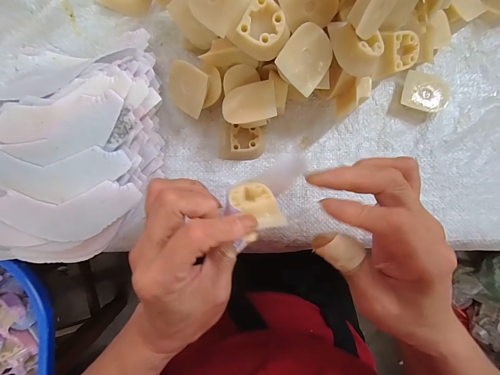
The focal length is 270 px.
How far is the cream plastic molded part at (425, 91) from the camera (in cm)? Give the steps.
Edge pixels: (403, 86), (449, 98)
Real size ≈ 5.0 cm
Apparent size = √((449 - 403)² + (98 - 86)²) = 48 px
Depth = focal length × real size / apparent size = 270 × 5.0 / 48 = 28.1 cm
